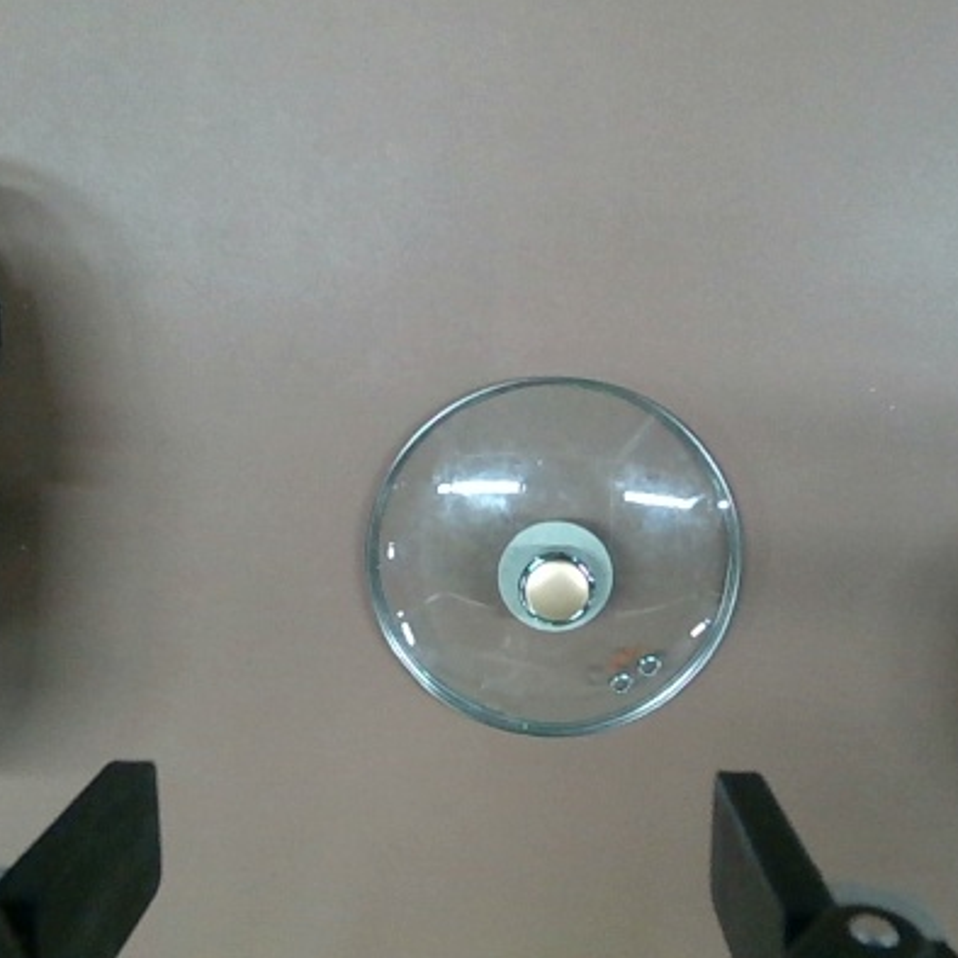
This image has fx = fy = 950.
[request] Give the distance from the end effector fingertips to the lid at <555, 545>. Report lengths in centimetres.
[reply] Roughly 40.6 cm
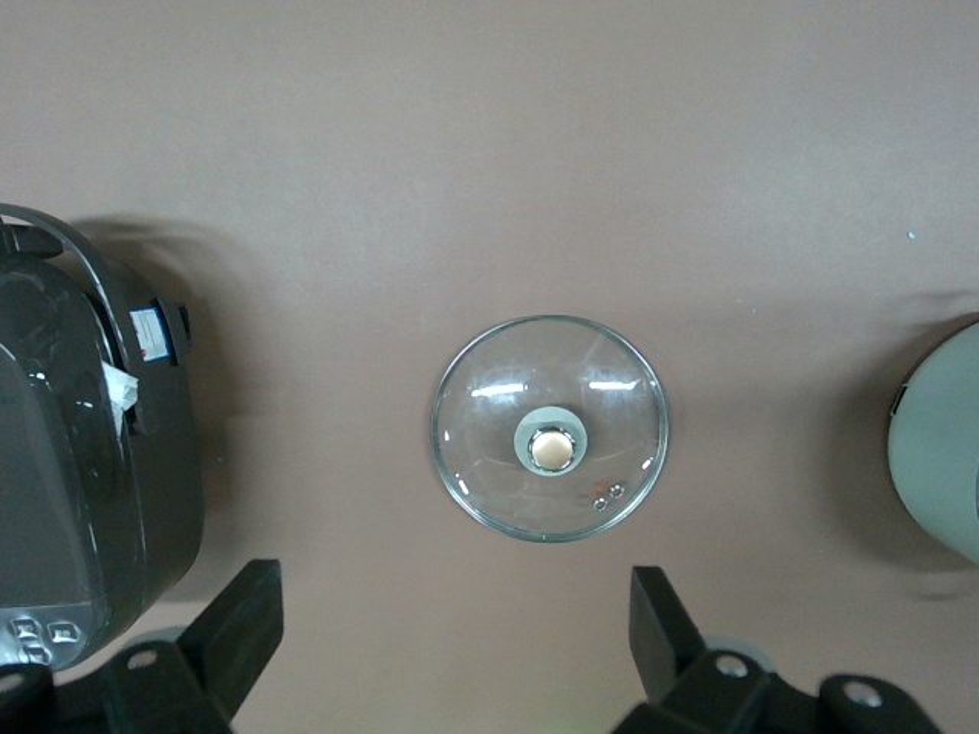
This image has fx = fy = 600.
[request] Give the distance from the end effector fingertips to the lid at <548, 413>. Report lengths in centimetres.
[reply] Roughly 41.3 cm
